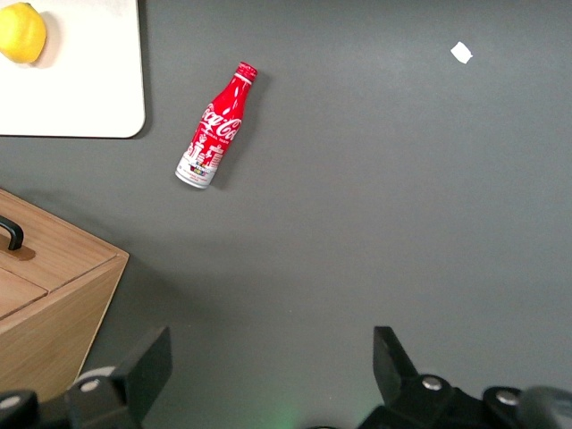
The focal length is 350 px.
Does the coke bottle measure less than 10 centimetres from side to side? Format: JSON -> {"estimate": true}
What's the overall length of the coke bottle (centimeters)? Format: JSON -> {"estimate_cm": 18.5}
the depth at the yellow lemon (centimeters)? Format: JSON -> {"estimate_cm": 47.2}
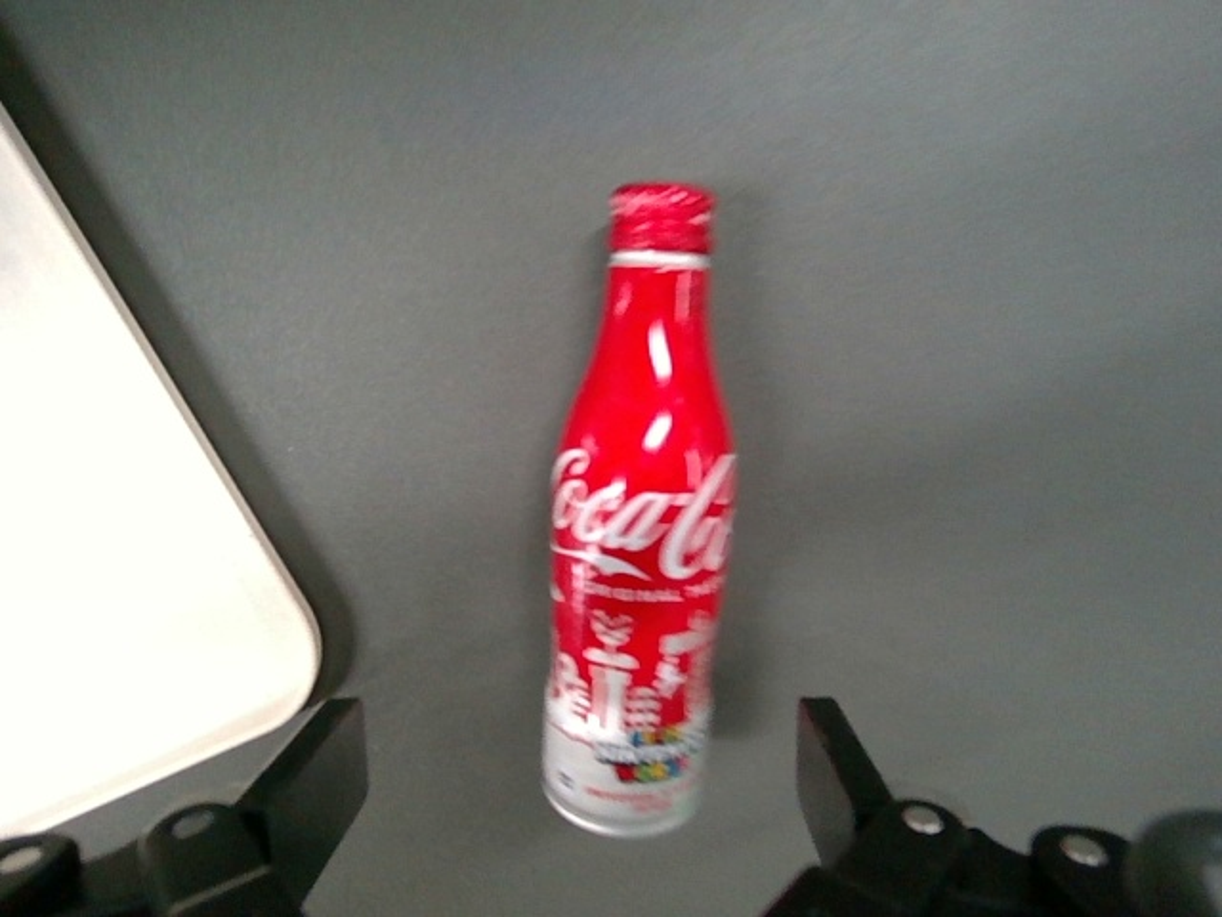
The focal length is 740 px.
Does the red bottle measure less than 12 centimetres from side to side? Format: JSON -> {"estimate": true}
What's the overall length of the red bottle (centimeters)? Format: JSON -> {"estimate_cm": 18.4}
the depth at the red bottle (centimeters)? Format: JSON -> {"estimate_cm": 19.2}
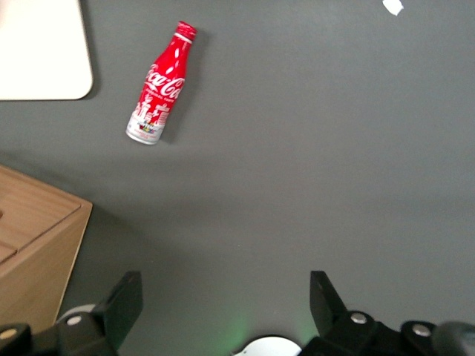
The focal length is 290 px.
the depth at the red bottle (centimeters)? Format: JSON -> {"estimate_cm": 40.7}
